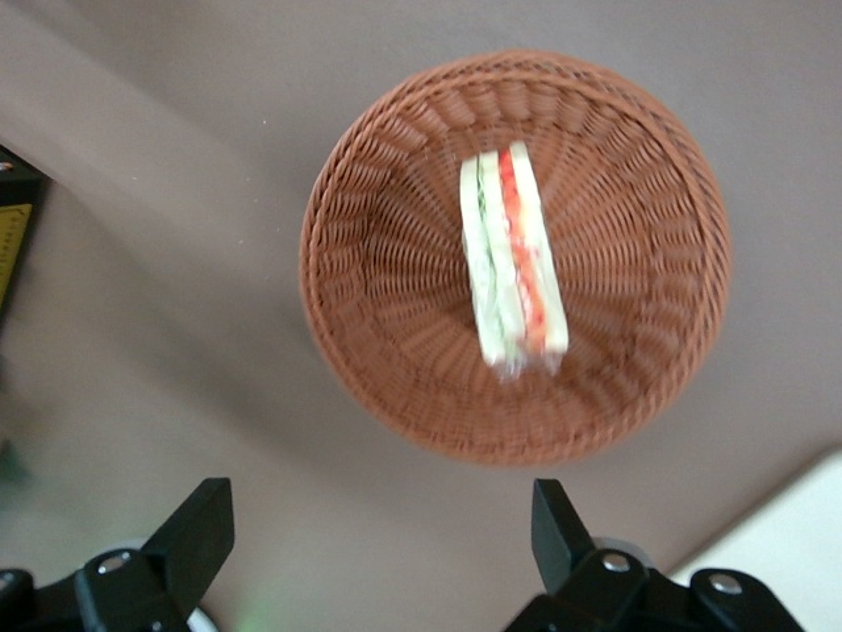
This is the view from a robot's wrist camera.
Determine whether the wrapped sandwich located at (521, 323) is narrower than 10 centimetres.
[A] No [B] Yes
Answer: B
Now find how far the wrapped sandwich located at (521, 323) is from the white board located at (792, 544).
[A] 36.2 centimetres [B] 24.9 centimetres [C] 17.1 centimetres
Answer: A
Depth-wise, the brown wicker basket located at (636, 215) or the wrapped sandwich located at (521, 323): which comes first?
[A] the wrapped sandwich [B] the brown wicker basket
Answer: A
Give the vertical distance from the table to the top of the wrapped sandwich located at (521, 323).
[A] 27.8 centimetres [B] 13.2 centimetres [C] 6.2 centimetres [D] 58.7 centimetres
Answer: B
